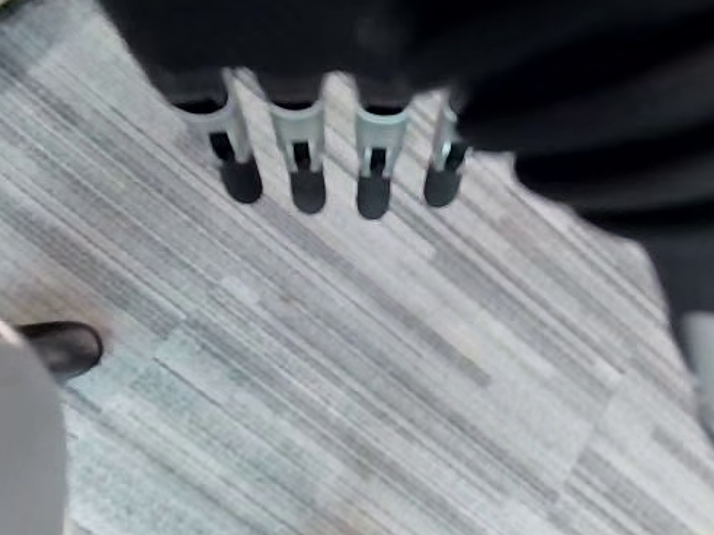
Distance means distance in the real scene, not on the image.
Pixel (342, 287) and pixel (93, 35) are 43.3 cm apart.
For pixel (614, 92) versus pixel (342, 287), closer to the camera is pixel (614, 92).
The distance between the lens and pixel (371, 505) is 54.3 cm.
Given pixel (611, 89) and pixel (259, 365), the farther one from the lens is pixel (259, 365).
